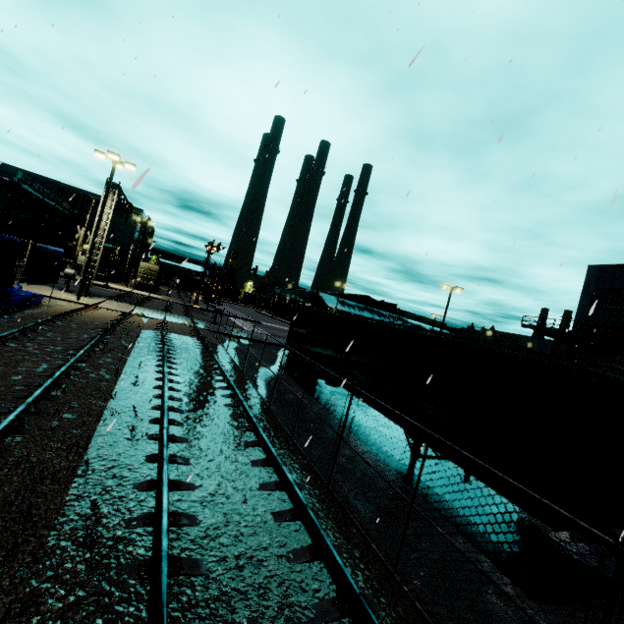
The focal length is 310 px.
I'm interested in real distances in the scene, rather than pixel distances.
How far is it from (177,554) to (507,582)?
18.4 feet

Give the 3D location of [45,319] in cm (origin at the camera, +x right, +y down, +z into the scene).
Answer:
(-1060, 34, 1248)

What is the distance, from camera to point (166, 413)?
6.92 meters

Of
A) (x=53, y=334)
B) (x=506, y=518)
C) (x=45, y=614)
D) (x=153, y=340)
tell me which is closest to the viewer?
(x=45, y=614)

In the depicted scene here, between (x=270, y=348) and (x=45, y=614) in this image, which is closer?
(x=45, y=614)

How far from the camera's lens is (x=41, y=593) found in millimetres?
3018

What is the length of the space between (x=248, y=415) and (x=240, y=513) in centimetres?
371

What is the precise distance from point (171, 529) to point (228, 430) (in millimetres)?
3382

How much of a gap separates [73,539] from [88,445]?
7.44 feet

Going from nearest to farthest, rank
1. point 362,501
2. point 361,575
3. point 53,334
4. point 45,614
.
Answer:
point 45,614
point 361,575
point 362,501
point 53,334

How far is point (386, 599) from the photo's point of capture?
12.8ft

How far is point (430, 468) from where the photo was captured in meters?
9.65

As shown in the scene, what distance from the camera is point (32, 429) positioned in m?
5.35

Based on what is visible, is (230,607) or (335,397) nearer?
(230,607)

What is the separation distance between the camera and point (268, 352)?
2371 centimetres

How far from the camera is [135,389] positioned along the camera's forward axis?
850 cm

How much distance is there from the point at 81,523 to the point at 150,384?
5.42 metres

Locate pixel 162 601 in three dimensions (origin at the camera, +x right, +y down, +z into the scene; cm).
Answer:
(-139, 270, 292)

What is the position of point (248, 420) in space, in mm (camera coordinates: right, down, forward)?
(-1669, 2828, 8174)

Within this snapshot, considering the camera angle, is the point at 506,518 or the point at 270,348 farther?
the point at 270,348

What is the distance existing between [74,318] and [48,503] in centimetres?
1365

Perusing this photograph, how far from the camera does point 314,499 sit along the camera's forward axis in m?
5.57

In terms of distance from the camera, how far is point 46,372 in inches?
311
